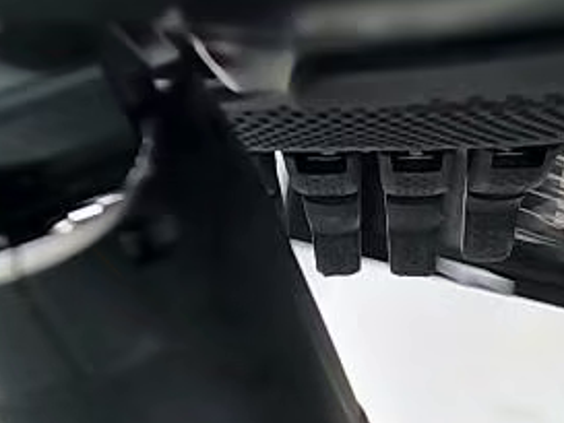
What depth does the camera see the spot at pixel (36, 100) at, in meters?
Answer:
0.055 m.
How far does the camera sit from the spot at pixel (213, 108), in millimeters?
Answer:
59 mm.
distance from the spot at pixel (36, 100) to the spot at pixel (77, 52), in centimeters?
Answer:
0.5 cm.
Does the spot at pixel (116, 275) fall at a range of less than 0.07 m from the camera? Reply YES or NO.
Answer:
YES.
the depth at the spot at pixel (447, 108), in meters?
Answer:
0.083 m.
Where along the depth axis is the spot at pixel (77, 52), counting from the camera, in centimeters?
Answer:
5.5 cm.
